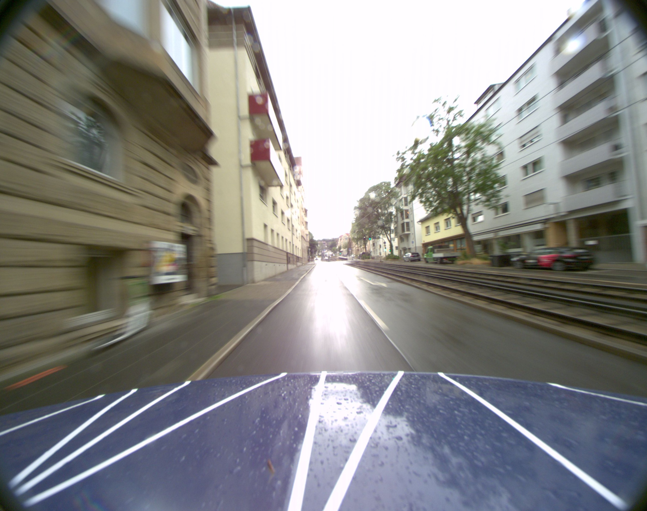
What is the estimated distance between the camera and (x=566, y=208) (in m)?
17.0

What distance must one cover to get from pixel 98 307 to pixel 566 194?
26.9 meters

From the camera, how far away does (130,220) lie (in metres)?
5.07

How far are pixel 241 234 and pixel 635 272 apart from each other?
21624mm

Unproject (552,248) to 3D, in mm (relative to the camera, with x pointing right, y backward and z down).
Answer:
(18646, -18608, -790)

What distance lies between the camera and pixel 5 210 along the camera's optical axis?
3131 mm

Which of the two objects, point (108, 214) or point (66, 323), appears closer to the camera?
point (66, 323)

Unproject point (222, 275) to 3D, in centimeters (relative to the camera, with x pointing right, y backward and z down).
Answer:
(-597, -1332, 104)

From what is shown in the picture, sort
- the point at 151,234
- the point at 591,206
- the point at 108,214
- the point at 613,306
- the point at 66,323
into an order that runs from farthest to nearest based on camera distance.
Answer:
1. the point at 591,206
2. the point at 613,306
3. the point at 151,234
4. the point at 108,214
5. the point at 66,323

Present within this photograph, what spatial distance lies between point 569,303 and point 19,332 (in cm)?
1172

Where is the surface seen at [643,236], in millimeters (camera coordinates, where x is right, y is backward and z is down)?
(18607, -13256, -1272)

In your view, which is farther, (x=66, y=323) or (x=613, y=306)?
(x=613, y=306)

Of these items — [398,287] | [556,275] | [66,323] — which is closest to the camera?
[66,323]

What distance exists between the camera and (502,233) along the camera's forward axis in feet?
77.5

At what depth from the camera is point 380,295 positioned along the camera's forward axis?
955 centimetres

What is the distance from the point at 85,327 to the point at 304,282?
10618 millimetres

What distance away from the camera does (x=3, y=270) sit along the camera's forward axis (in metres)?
3.02

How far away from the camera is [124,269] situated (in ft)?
16.3

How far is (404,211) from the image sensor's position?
48.9 meters

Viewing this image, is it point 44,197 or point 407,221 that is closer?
point 44,197

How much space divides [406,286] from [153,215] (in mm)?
10260

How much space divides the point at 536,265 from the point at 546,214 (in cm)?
697

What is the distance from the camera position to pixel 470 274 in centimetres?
1473
